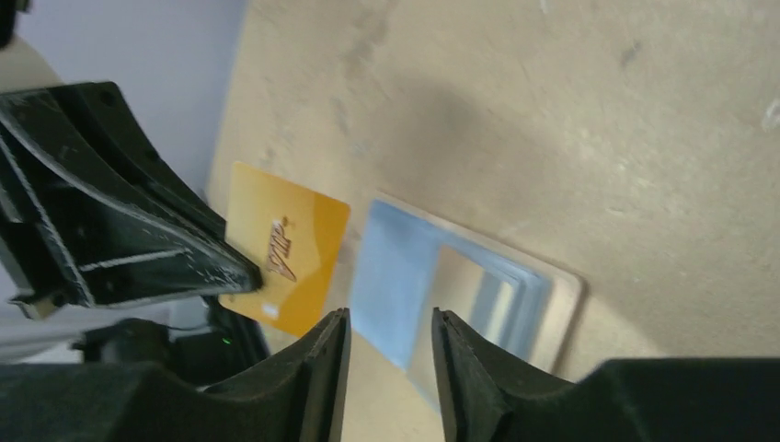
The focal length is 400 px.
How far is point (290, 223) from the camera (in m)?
0.173
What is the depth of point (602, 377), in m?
0.035
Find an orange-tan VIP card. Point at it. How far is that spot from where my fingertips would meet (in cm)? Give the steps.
Where the fingertips would meet: pixel (390, 324), depth ~ 14.6 cm
Orange-tan VIP card: pixel (288, 220), depth ~ 17.3 cm
Forward = object depth - fingertip depth = 17.3 - 14.6 = 2.7 cm
Right of the fingertips ~ -4.5 cm
Down from the fingertips ~ -3.8 cm
Distance = sqrt(forward**2 + right**2 + down**2) = sqrt(2.7**2 + (-4.5)**2 + (-3.8)**2) = 6.5 cm
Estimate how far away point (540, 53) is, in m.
0.192
